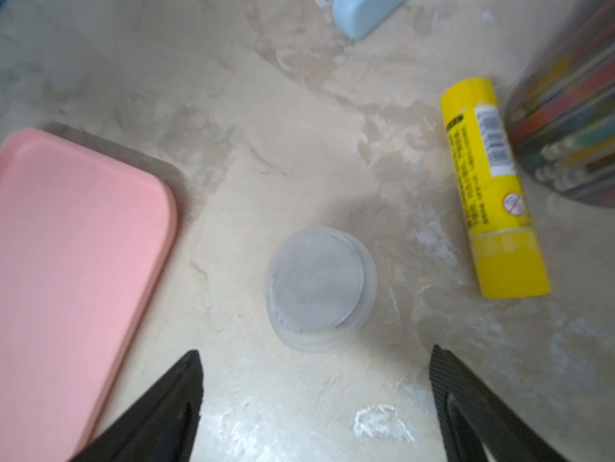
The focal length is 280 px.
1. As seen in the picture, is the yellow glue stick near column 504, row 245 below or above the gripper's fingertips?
Above.
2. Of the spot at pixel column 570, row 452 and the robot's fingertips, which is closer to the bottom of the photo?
The spot at pixel column 570, row 452.
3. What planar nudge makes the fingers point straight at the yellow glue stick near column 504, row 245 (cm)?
7.9 centimeters right / 2.4 centimeters up.
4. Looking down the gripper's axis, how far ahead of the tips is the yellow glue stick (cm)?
~3.8 centimeters.
